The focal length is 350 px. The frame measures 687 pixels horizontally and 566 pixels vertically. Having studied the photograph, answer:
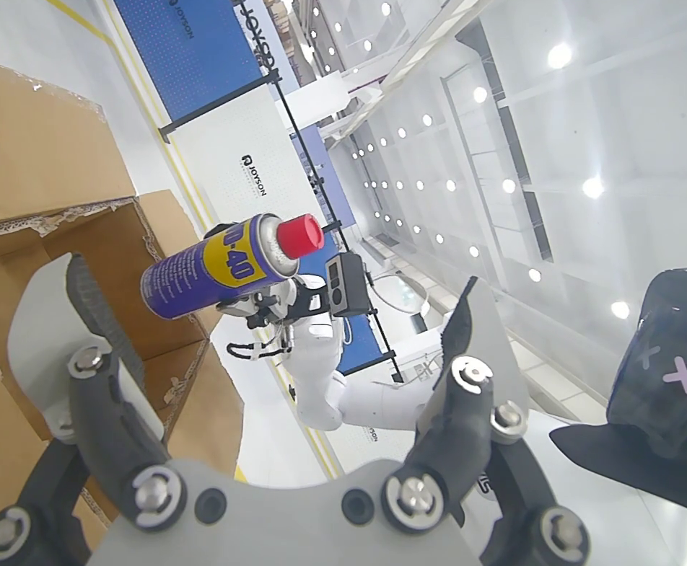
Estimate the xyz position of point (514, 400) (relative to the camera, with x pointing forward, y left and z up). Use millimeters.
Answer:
(91, -41, -28)

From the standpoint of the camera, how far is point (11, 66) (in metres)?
1.212

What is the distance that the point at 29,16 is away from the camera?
143.7 centimetres

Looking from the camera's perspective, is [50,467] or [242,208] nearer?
[50,467]

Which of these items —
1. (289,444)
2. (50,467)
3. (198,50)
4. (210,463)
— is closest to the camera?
(50,467)

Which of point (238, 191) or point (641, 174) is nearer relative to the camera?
point (238, 191)

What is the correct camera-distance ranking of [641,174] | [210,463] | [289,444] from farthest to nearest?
[641,174] → [289,444] → [210,463]

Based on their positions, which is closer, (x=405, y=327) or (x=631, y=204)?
(x=631, y=204)

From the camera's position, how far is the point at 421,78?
6.132m

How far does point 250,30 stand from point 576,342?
606.0 centimetres

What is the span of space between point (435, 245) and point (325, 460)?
16.949ft

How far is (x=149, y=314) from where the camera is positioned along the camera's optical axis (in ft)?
1.533

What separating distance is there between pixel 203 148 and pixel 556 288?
18.321 ft

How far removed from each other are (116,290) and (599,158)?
17.832 feet

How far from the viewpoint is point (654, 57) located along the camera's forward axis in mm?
3455

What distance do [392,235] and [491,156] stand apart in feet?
8.459

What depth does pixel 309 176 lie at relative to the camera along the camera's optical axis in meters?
3.112

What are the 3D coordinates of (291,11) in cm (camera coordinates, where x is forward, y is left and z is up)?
(635.1, 97.0, 540.0)

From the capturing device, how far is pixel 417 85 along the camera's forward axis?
630.4 centimetres

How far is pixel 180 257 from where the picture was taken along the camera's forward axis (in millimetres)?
316

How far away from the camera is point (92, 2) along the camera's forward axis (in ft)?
7.645

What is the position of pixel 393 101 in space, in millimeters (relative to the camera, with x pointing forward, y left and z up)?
(6883, -1017, 3638)

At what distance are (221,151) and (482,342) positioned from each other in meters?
3.247
